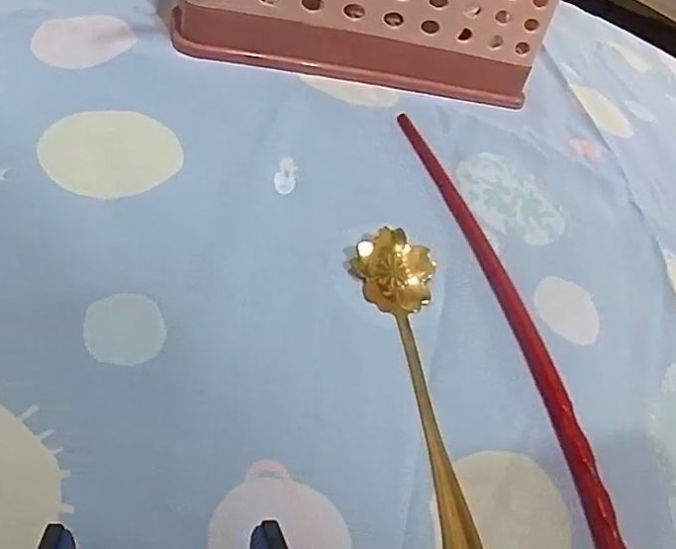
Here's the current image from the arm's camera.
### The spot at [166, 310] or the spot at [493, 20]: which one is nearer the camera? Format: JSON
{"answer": "spot at [166, 310]"}

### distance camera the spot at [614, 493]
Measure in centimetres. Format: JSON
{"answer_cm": 17.1}

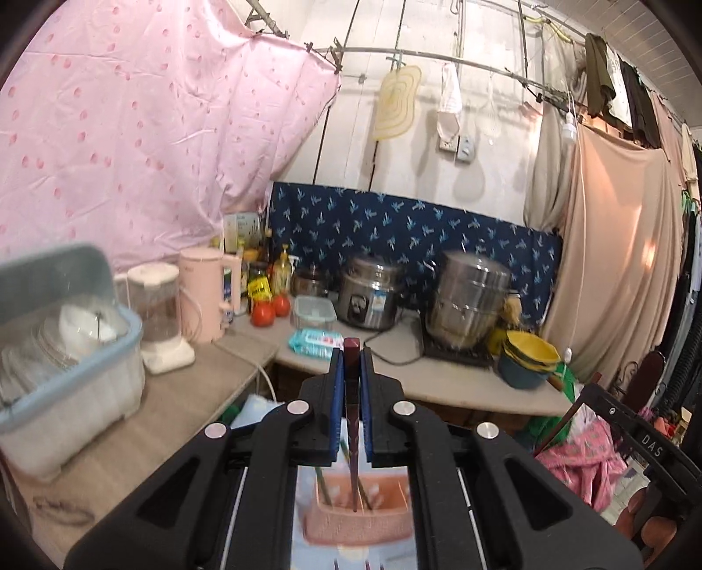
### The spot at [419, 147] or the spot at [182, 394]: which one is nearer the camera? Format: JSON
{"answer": "spot at [182, 394]"}

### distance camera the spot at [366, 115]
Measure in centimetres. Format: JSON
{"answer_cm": 117.4}

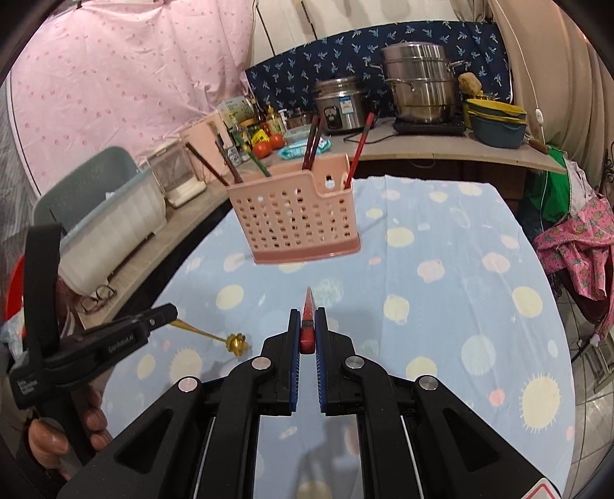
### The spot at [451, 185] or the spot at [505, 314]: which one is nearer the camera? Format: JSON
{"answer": "spot at [505, 314]"}

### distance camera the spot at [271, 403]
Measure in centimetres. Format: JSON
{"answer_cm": 6.3}

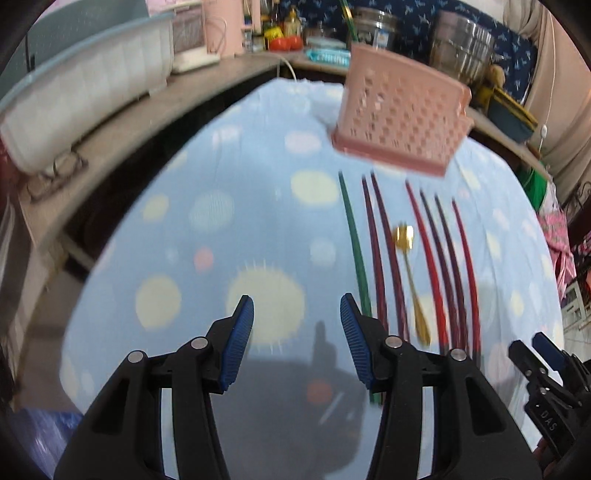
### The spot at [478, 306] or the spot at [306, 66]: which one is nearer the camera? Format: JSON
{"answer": "spot at [478, 306]"}

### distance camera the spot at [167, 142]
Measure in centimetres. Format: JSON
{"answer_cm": 29.9}

